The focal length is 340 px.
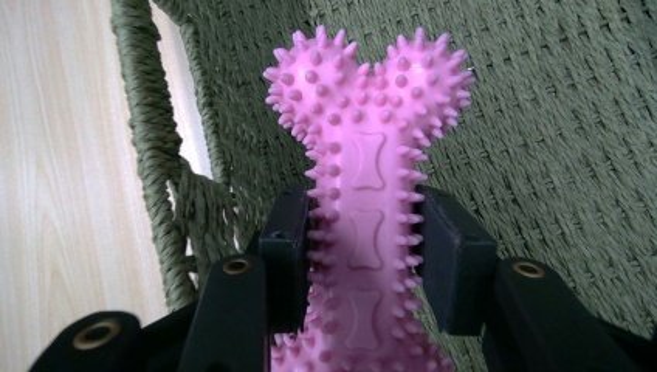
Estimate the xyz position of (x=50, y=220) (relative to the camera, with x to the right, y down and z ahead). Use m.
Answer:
(-0.207, 0.026, 0.249)

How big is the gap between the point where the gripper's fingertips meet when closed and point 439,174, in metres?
0.102

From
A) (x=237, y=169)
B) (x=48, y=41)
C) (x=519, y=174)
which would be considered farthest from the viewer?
(x=48, y=41)

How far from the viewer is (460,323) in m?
0.072

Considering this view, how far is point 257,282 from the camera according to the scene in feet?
0.203

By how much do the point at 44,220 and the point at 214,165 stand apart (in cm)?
19.7

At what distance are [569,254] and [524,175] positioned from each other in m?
0.048

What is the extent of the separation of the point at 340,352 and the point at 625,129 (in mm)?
206

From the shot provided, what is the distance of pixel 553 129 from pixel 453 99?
147 mm

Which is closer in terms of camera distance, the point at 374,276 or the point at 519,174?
the point at 374,276

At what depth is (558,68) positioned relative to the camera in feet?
0.628

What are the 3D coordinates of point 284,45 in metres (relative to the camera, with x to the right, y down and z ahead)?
(-0.029, -0.093, 0.222)

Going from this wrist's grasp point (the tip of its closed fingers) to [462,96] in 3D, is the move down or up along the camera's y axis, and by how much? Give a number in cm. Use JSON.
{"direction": "up", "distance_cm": 2.8}

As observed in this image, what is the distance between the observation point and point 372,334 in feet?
0.241

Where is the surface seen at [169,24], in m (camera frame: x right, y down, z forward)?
(-0.119, -0.121, 0.251)

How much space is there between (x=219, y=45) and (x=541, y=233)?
213mm

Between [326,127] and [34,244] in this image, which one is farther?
[34,244]

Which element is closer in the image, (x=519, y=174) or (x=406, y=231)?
(x=406, y=231)

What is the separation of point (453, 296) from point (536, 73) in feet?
0.586

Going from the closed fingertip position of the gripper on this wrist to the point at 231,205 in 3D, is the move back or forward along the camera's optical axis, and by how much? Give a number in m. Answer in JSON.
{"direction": "forward", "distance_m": 0.031}

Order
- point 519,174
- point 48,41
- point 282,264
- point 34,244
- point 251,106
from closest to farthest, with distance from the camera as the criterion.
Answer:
point 282,264
point 519,174
point 251,106
point 34,244
point 48,41

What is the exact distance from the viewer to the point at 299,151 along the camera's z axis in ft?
0.693

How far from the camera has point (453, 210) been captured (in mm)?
80

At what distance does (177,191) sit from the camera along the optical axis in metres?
0.107

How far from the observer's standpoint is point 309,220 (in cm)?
8.4

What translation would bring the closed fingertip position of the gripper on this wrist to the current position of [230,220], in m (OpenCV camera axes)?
(-0.049, 0.008, 0.027)

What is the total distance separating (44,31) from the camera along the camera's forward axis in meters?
0.274
